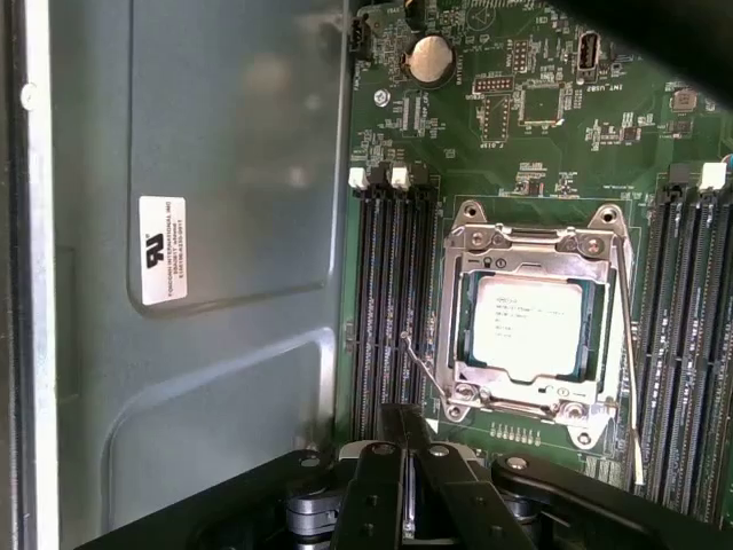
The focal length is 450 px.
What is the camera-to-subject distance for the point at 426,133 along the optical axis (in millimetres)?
207

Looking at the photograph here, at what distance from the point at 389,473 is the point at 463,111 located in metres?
0.159

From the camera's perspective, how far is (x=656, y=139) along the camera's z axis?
0.173 m

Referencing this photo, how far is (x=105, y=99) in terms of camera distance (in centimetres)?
10.7

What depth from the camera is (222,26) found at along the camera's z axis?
140 mm

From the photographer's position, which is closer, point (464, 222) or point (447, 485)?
point (447, 485)

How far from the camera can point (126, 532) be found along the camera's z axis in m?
0.078

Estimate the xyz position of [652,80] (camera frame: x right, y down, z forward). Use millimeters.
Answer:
(109, -77, 172)

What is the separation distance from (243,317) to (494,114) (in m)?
0.135

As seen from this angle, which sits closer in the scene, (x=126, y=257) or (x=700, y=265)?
(x=126, y=257)

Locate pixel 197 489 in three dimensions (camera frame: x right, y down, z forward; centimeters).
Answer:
(-5.9, 7.2, 15.5)

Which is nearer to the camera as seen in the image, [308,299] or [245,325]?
[245,325]

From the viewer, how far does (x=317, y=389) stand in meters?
0.230

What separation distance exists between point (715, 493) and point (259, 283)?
0.630 feet

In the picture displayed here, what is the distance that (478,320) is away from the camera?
197mm

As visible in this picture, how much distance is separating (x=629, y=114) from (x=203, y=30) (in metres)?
0.157

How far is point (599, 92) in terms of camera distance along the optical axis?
0.179 meters

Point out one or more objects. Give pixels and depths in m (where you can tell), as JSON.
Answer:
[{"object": "cpu", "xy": [527, 327], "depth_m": 0.189}, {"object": "thin lever wire", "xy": [632, 379]}]
